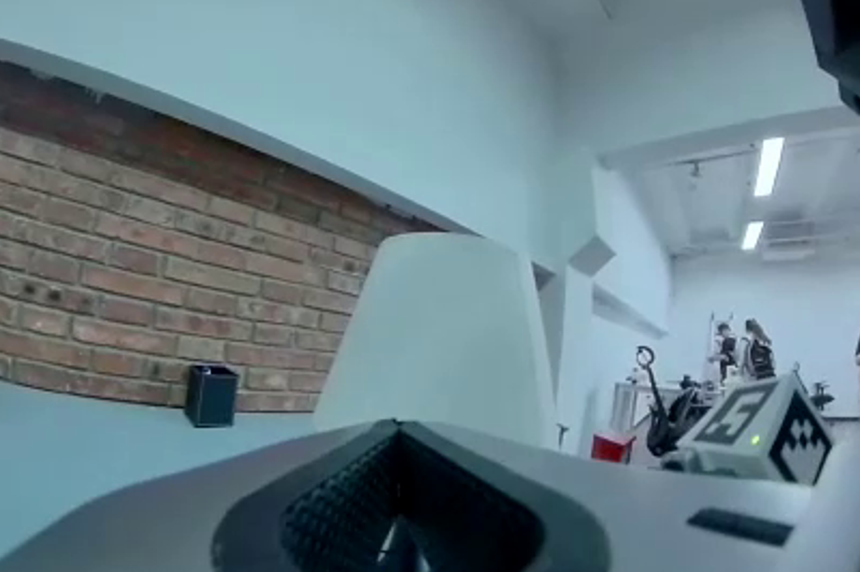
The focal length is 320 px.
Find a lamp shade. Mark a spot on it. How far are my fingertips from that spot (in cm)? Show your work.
Where the fingertips would meet: pixel (418, 408), depth ≈ 11.0 cm
Lamp shade: pixel (443, 342), depth ≈ 21.8 cm
Forward = object depth − fingertip depth = 21.8 − 11.0 = 10.8 cm
Right of the fingertips ≈ 2.5 cm
Down from the fingertips ≈ 0.4 cm
Straight-line distance = √(forward² + right² + down²) = √(10.8² + 2.5² + 0.4²) = 11.1 cm
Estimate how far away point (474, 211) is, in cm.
122.1
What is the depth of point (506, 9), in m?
1.620
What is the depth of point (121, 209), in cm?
61.9
